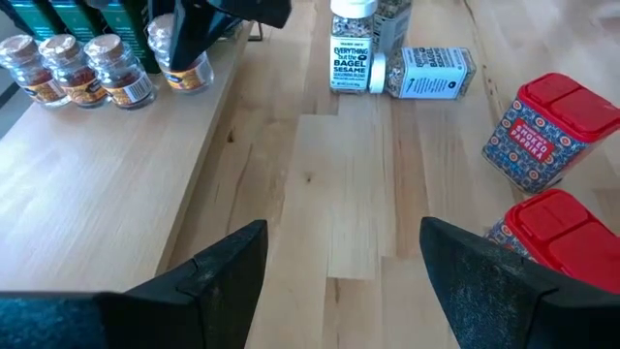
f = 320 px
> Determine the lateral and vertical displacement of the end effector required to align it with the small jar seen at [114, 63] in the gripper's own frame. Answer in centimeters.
18.3 to the left, then 5.6 up
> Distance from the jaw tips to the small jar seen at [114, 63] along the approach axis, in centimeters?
19.1
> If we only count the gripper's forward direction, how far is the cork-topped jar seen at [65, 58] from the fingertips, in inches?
7.6
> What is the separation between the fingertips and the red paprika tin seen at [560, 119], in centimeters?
22.3
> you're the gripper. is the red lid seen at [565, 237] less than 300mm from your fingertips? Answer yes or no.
yes
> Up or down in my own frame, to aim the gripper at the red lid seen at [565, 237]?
down
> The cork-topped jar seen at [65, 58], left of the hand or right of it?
left
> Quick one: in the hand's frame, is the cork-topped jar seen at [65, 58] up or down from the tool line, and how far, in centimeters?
6.0 up
